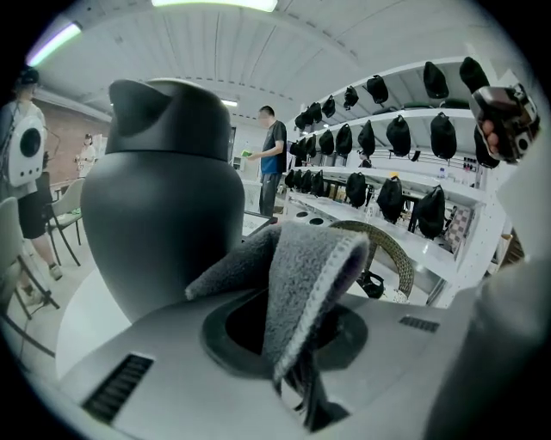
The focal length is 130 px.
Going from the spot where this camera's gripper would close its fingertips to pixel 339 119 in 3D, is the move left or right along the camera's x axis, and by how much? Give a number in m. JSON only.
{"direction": "right", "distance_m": 0.887}

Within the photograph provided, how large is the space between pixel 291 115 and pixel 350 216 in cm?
365.7

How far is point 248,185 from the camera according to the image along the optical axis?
4.162 feet

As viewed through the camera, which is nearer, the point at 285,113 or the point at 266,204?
the point at 266,204

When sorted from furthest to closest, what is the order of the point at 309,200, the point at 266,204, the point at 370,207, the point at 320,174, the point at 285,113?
the point at 285,113, the point at 266,204, the point at 309,200, the point at 320,174, the point at 370,207

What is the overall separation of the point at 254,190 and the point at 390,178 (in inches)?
46.03

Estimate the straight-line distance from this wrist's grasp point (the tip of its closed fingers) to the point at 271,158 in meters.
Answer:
1.652

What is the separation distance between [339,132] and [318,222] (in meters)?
1.031

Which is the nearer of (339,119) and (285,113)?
(339,119)

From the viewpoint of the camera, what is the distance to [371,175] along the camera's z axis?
2.578ft

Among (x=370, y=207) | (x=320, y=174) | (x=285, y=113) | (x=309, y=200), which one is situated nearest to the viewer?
(x=370, y=207)

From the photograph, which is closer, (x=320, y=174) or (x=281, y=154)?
(x=320, y=174)

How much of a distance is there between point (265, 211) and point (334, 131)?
1268 millimetres

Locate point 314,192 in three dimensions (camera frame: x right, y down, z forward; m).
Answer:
(0.369, -0.261, 1.268)

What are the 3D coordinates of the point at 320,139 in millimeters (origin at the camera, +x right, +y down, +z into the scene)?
(427, -787, 1152)

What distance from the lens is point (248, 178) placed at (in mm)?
4366

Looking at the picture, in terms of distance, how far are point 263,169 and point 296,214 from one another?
0.854m

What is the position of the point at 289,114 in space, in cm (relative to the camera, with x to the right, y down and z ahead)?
(33.3, -296.5, 313.6)

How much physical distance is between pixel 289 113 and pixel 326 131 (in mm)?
2805

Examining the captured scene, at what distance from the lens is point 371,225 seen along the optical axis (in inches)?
26.44

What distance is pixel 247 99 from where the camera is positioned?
2729 mm

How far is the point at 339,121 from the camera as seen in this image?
5.216 ft

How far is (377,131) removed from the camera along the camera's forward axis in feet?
2.739

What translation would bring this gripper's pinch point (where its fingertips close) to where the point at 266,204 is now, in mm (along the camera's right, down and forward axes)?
(-164, -228, 1627)

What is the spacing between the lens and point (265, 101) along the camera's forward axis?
2802mm

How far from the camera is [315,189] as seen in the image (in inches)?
49.11
